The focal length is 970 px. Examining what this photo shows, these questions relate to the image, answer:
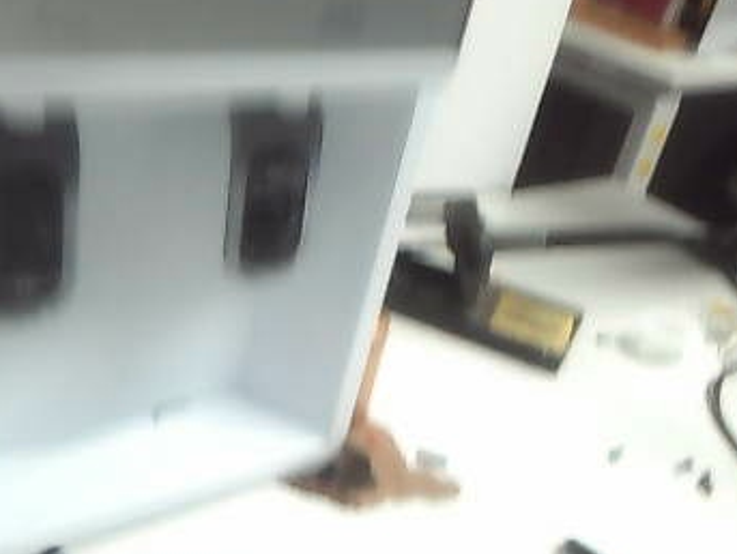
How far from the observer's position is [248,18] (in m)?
0.323

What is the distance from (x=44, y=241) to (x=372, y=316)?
0.173 m

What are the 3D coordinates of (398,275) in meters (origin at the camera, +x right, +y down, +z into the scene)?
(0.021, -0.001, 0.687)

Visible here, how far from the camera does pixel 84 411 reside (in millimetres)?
429

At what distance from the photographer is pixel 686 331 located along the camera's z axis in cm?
73.8

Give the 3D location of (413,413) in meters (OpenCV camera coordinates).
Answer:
(0.027, 0.082, 0.582)

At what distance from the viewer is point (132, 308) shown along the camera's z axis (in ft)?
1.337

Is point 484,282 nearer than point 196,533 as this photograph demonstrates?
No

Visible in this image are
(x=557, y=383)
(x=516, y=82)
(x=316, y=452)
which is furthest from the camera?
(x=516, y=82)

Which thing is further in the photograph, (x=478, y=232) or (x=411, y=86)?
(x=478, y=232)

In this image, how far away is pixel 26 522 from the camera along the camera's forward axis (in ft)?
1.365

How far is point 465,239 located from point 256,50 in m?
0.351

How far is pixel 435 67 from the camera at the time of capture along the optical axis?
0.391 m

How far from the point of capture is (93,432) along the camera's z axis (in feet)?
1.459

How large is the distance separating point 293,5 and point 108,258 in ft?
0.415

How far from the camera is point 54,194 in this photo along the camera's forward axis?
0.331 meters

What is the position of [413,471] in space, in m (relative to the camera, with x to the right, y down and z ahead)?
(0.025, 0.106, 0.528)

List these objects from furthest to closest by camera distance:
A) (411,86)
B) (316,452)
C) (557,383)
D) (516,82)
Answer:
(516,82), (557,383), (316,452), (411,86)

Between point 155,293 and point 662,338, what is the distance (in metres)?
0.427

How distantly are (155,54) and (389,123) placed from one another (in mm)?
122

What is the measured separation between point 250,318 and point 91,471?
10.4cm

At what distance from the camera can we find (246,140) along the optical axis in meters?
0.372

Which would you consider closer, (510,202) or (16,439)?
(16,439)
